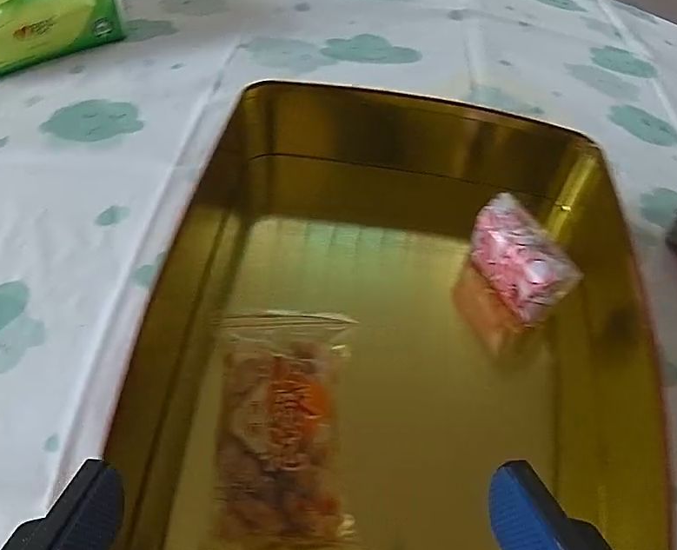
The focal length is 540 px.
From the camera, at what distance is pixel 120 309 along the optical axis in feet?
0.73

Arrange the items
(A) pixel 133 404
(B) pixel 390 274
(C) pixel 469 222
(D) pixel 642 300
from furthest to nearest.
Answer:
(C) pixel 469 222 → (B) pixel 390 274 → (D) pixel 642 300 → (A) pixel 133 404

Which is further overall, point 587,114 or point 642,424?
point 587,114

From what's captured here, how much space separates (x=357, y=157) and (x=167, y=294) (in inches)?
5.37

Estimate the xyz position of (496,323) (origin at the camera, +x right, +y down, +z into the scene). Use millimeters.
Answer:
(71, 21, 232)

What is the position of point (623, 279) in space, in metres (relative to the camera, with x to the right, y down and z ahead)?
(0.118, 0.000, 0.199)

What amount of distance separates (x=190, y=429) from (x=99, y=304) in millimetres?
75

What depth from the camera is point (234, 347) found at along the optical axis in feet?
0.68

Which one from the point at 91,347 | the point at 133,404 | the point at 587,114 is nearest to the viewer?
the point at 133,404

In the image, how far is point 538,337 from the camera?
0.23m

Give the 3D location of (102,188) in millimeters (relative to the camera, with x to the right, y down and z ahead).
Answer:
(-125, -49, 265)

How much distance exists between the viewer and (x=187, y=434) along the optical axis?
7.52 inches

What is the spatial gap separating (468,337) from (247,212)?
12.0cm

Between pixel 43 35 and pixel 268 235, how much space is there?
255mm

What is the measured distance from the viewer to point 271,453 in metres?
0.18

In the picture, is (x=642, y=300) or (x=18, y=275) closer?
(x=642, y=300)

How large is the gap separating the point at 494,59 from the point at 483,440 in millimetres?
291

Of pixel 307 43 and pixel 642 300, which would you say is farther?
pixel 307 43

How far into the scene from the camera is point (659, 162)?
0.32 m

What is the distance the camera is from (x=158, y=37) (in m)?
0.36

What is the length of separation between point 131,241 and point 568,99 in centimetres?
30.6

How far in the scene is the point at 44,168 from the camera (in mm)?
274

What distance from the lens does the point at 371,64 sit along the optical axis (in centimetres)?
34.9
